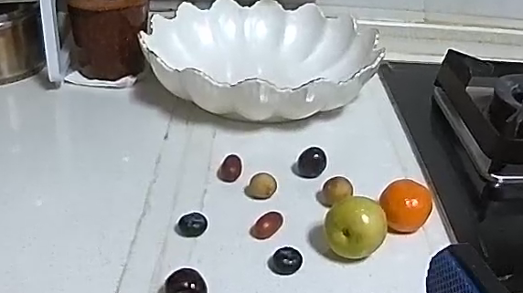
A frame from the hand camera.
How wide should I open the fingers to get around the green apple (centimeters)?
4.6 centimeters.

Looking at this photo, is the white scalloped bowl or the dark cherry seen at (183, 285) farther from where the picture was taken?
The white scalloped bowl.

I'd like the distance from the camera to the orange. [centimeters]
42.2 centimeters.

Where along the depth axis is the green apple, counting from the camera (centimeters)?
38.8 centimeters.

